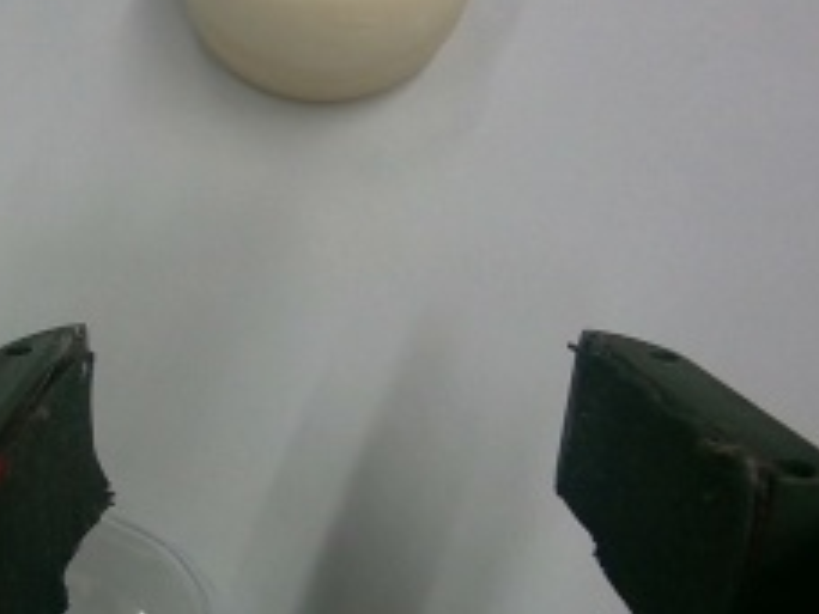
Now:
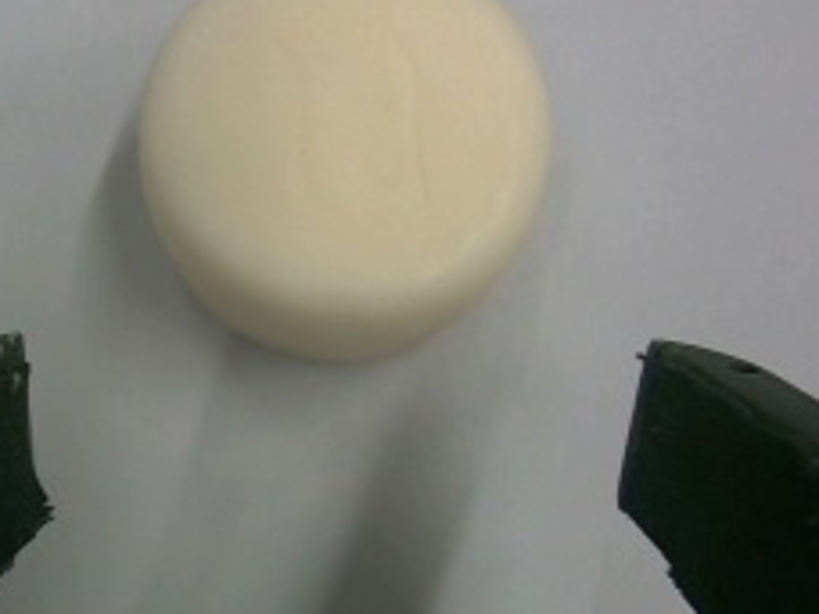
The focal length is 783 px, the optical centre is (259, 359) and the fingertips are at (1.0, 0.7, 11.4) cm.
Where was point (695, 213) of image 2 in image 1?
[626, 19]
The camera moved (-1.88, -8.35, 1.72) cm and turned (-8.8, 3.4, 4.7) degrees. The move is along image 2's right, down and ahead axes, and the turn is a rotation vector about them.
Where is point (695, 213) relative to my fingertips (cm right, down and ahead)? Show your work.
Same point in image 1: (626, 19)
Lens distortion: small
With the camera's turn undone = (626, 19) rotated by (8.8, -3.4, -4.7) degrees = (564, -154)
Disparity in y = -154 - 213 = -367 px
Pixels from centre = -154 - 359 = -513 px
Depth = (focal length * move down - pixels from centre * move ahead) / disparity = (783 * (-8.35) - (-513) * 1.72) / (-367) = (-6538.05 - (-882.36)) / (-367) = -5655.69 / (-367) = 15.4 cm
Right of the camera = (x - centre x) * depth / focal length = (695 - 259) * 15.4 / 783 = 8.6 cm
Down from the camera = (y - centre y) * depth / focal length = (213 - 359) * 15.4 / 783 = -2.9 cm
From the fingertips = (right, down, depth) - fingertips = (8.6, -2.9, 15.4) - (1.0, 0.7, 11.4) = (7.6, -3.6, 4.0) cm
Would the fingertips close on that exact spot? no
